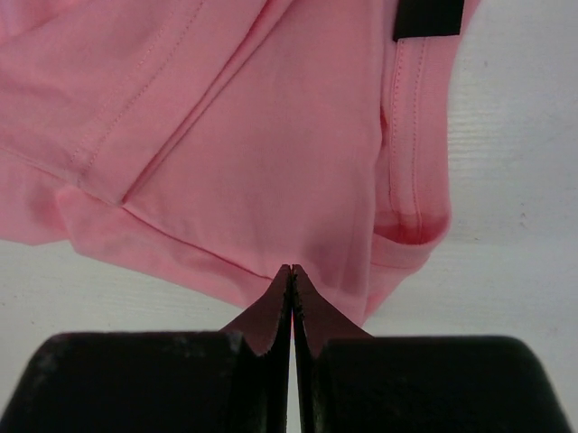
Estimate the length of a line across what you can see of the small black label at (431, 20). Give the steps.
True span ≈ 2.1 cm
Opposite edges: (396, 20), (461, 20)
Apparent span = 461 - 396 = 65 px
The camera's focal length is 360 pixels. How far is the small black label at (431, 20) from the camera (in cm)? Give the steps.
Depth = focal length × true span / apparent span = 360 × 2.1 / 65 = 11.6 cm
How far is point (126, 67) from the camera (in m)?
0.128
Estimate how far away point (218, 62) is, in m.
0.126
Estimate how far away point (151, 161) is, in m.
0.146
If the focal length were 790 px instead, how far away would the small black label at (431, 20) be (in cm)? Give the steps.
Depth = focal length × true span / apparent span = 790 × 2.1 / 65 = 25.5 cm
